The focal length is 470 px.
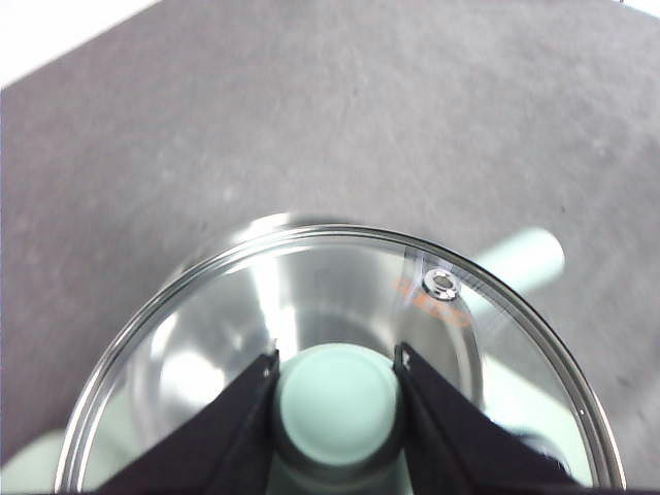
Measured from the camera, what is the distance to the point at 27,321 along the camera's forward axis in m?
0.36

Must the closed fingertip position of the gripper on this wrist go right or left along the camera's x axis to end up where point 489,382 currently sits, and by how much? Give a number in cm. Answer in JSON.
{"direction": "right", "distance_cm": 4.7}

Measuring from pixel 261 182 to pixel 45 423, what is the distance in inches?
9.87

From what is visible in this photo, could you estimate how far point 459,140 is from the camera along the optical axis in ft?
1.56

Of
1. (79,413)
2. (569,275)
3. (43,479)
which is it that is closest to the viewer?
(79,413)

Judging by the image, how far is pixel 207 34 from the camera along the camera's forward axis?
0.55m

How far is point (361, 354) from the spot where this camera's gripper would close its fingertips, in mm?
17

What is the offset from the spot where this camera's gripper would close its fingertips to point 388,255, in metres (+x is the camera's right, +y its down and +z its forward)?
(0.017, -0.027, 0.048)

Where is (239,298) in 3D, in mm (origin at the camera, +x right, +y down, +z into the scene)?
(-34, 18, 163)

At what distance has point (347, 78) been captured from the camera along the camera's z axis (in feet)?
1.70

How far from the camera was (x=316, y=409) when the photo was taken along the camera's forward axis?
98 millimetres

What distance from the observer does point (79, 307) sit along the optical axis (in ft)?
1.20

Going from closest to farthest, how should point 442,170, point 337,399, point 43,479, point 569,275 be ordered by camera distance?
point 337,399 → point 43,479 → point 569,275 → point 442,170

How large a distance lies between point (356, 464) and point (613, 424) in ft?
1.05

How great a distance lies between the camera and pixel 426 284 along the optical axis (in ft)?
0.54

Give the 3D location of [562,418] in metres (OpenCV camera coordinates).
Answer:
(0.068, 0.051, 0.142)

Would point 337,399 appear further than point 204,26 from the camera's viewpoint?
No

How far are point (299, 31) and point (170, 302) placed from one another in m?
0.49

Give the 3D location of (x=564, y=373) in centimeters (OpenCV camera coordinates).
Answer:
(7.1, 4.0, 14.8)

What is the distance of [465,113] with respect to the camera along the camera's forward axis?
49.5cm

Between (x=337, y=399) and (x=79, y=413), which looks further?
(x=79, y=413)

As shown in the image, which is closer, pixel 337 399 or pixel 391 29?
pixel 337 399

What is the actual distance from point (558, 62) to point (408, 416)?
1.843ft

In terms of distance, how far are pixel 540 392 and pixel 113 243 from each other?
35.7cm

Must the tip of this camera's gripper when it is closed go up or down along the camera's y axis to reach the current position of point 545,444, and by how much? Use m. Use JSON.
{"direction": "down", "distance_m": 0.029}

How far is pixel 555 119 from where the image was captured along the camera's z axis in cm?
49.5
